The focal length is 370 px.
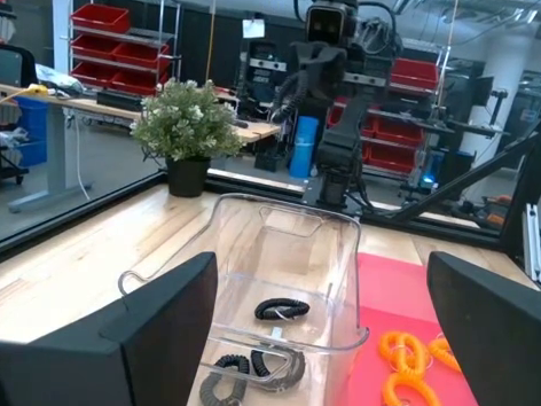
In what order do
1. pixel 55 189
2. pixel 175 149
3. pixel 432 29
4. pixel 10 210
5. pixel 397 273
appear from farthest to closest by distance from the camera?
pixel 432 29, pixel 55 189, pixel 10 210, pixel 175 149, pixel 397 273

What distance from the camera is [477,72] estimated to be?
4040 mm

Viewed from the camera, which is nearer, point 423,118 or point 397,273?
point 397,273

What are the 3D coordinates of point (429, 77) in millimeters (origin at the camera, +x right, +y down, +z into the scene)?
(1720, -1357, 3914)

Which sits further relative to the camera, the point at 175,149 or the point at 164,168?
the point at 164,168

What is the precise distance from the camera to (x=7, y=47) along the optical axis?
2.540 metres

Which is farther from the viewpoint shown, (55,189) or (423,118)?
(423,118)

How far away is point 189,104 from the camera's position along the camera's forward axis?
26.99 inches

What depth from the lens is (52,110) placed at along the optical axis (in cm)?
294.4

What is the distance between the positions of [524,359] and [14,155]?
12.522 feet

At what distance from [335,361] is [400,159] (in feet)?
13.186

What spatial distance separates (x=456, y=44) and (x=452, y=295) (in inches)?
190.51

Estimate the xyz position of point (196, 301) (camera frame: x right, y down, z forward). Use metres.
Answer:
(-0.017, 0.023, 0.088)

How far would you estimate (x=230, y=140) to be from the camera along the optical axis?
28.66 inches

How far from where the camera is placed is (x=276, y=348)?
233 millimetres

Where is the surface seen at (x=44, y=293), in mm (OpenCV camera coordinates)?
(-239, 96, 404)

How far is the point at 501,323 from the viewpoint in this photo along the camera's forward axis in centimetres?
7.2

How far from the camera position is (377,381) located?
13.71 inches

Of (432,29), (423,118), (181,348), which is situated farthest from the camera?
(432,29)

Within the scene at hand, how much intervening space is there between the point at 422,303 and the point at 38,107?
3.685m

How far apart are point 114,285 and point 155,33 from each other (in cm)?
435.0

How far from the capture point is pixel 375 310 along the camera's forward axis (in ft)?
1.529

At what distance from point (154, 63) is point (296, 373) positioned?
4307 millimetres
